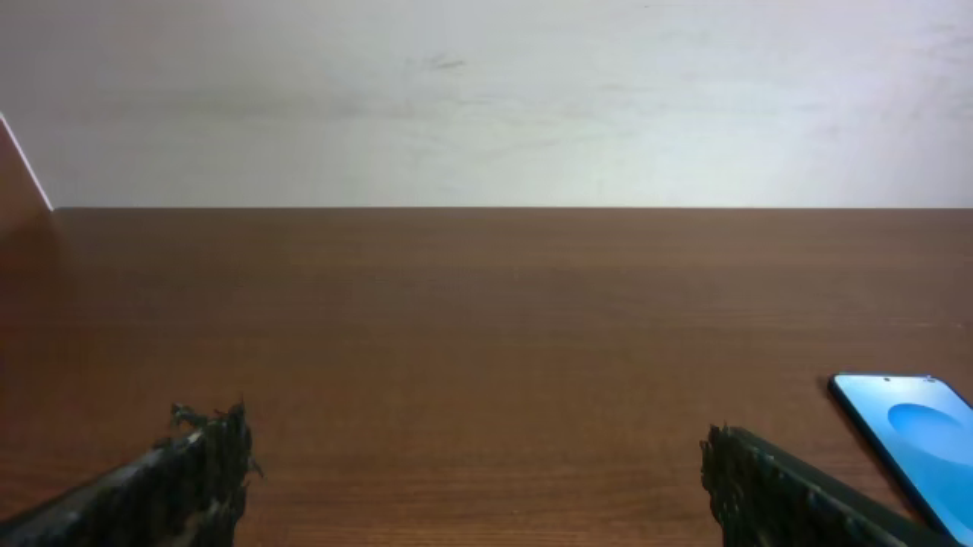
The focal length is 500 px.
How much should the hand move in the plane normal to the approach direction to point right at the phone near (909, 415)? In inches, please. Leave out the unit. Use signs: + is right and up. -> [+10.7, -5.8]
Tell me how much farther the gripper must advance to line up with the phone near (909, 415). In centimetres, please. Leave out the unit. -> 17.2
